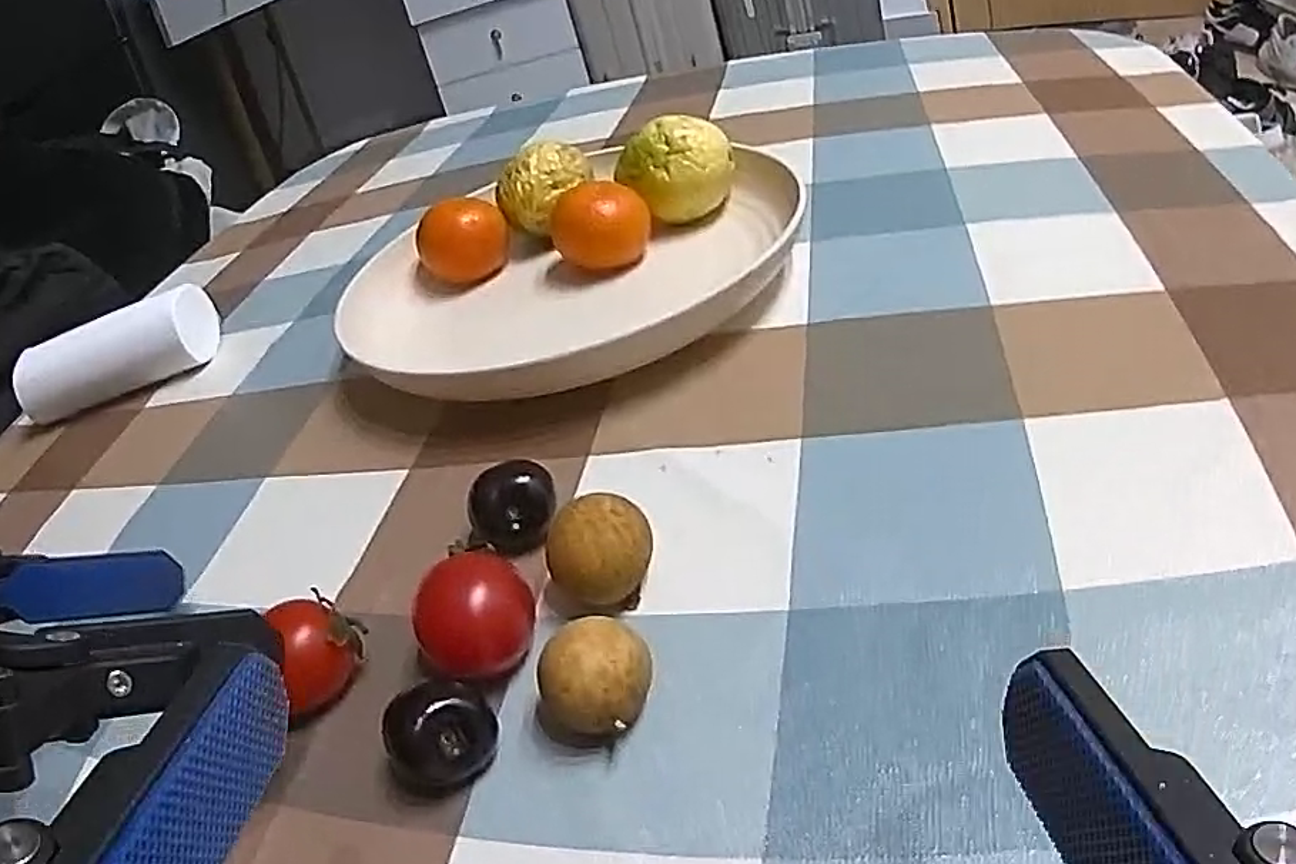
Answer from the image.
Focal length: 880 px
Based on the image, is the rough brown round fruit seen at (592, 676) less than 40 millimeters across? Reply YES or NO.
YES

Hey, the place where the red tomato seen at (474, 605) is: how would the rough brown round fruit seen at (592, 676) have to move to get there, in the camera's left/right, up/down and forward/back? [millimetres] A rough figure will do.
28 left; 10 up; 20 forward

